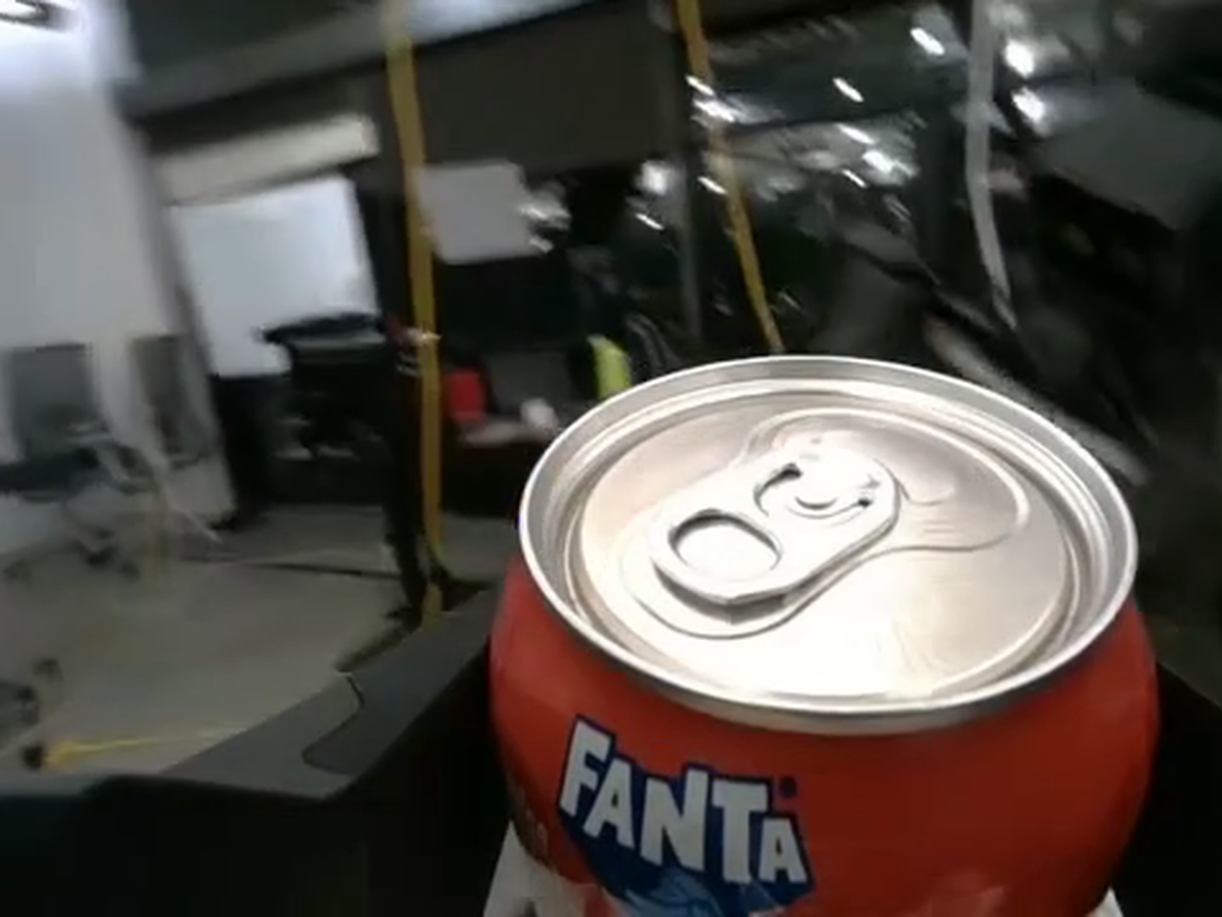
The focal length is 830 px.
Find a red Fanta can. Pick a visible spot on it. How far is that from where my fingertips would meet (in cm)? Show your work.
Where the fingertips would meet: at (771, 610), depth ~ 11.0 cm
Red Fanta can: at (821, 635), depth ~ 7.1 cm
Forward = object depth - fingertip depth = 7.1 - 11.0 = -3.9 cm
Right of the fingertips ~ 0.1 cm
Down from the fingertips ~ -0.5 cm
Distance = sqrt(forward**2 + right**2 + down**2) = sqrt((-3.9)**2 + 0.1**2 + (-0.5)**2) = 3.9 cm
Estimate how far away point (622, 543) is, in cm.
7.9
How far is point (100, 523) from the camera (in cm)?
403.6
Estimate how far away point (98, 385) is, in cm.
393.2
